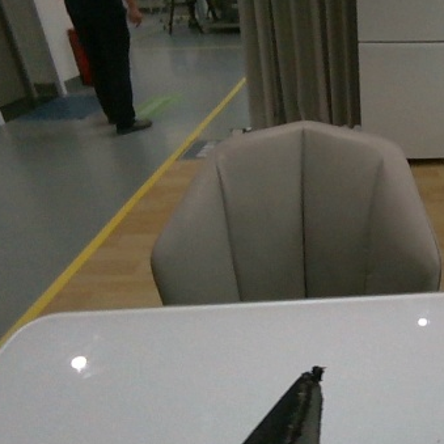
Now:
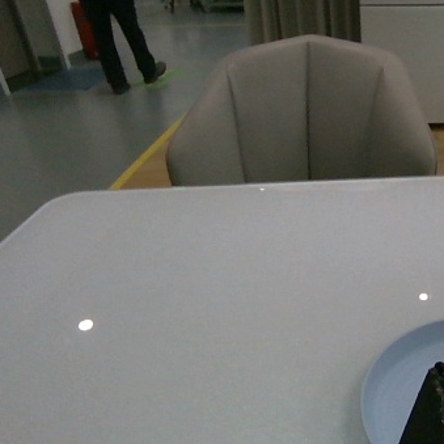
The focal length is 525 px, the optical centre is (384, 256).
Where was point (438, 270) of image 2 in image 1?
out of view
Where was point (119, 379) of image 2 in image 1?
out of view
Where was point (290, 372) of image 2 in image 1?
out of view
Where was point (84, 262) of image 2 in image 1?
[53, 419]
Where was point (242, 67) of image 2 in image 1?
[233, 158]
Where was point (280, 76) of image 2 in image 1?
[274, 168]
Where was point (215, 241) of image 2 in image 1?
[199, 388]
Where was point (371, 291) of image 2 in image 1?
out of view
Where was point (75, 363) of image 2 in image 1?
out of view
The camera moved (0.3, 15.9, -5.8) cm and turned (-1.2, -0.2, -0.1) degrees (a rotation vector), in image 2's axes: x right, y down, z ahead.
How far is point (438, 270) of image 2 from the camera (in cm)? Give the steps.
Same point in image 1: out of view, so can't triangulate
Depth by eye ≈ 59.5 cm
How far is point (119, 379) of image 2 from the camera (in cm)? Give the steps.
Same point in image 1: out of view, so can't triangulate
Depth by eye ≈ 46.1 cm
